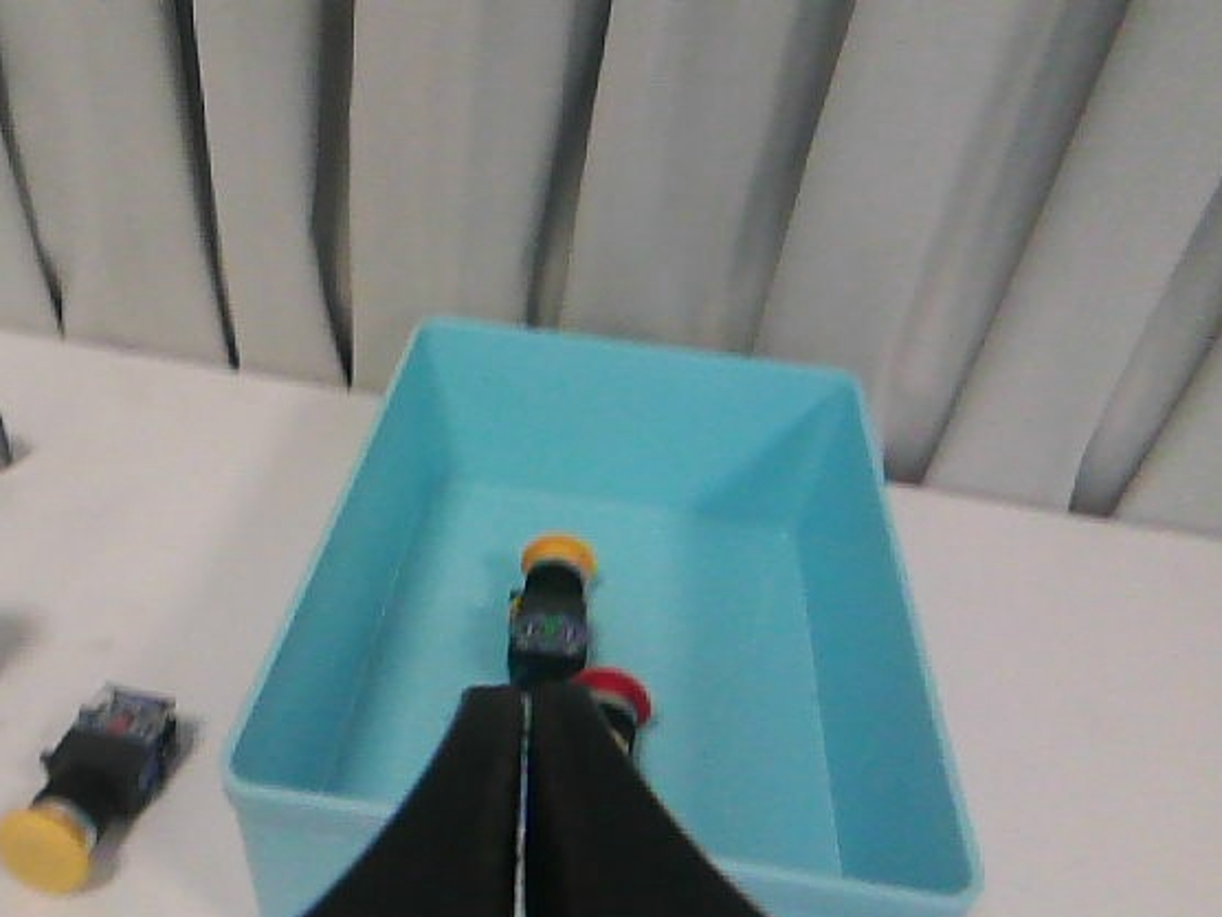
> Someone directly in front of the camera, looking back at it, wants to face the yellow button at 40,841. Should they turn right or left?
Right
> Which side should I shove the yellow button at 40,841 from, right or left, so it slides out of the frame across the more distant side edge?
Left
